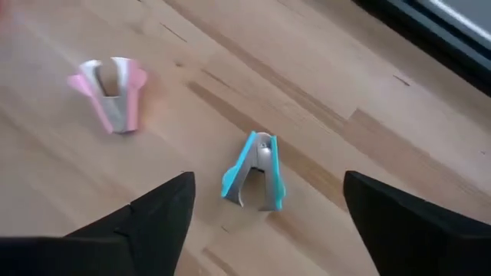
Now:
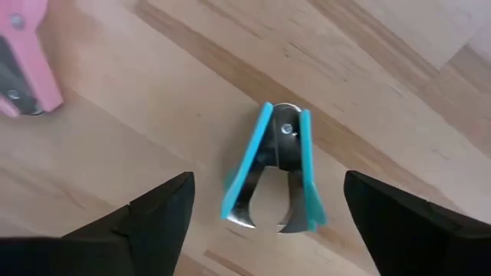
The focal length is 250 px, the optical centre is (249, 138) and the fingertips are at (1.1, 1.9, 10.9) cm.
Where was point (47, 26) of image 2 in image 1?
[143, 90]
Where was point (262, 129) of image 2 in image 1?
[249, 145]
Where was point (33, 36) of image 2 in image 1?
[136, 92]
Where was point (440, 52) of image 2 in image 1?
[345, 111]
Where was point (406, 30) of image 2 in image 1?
[326, 99]
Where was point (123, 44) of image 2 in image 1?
[179, 102]
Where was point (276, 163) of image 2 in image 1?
[256, 166]
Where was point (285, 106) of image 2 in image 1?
[263, 134]
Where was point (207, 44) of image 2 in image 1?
[222, 103]
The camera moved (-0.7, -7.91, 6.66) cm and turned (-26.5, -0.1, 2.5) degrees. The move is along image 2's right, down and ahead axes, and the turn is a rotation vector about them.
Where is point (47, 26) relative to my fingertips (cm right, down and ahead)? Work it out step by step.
Same point in image 1: (143, 90)
Lens distortion: small
With the camera's turn undone = (143, 90) rotated by (26.5, 0.1, -2.5) degrees = (114, -46)
Shift in y = -46 - 26 = -72 px
Pixels from centre = -46 - 138 = -184 px
Depth = (focal length × move down - pixels from centre × move ahead) / shift = (250 × (-7.91) - (-184) × 6.66) / (-72) = (-1977.5 - (-1225.44)) / (-72) = -752.06 / (-72) = 10.4 cm
Right of the camera ≈ -8.6 cm
Down from the camera ≈ -4.7 cm
Offset = (right, down, depth) - fingertips = (-8.6, -4.7, 10.4) - (1.1, 1.9, 10.9) = (-9.7, -6.6, -0.5) cm
Would the fingertips close on that exact spot? no
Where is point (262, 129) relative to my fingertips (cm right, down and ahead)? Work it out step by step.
Same point in image 1: (249, 145)
Lens distortion: small
With the camera's turn undone = (249, 145) rotated by (26.5, 0.1, -2.5) degrees = (247, 22)
Shift in y = 22 - 129 = -107 px
Pixels from centre = 22 - 138 = -116 px
Depth = (focal length × move down - pixels from centre × move ahead) / shift = (250 × (-7.91) - (-116) × 6.66) / (-107) = (-1977.5 - (-772.56)) / (-107) = -1204.94 / (-107) = 11.3 cm
Right of the camera = (x - centre x) × depth / focal length = (262 - 249) × 11.3 / 250 = 0.6 cm
Down from the camera = (y - centre y) × depth / focal length = (129 - 138) × 11.3 / 250 = -0.4 cm
Offset = (right, down, depth) - fingertips = (0.6, -0.4, 11.3) - (1.1, 1.9, 10.9) = (-0.5, -2.3, 0.4) cm
Would the fingertips close on that exact spot? no
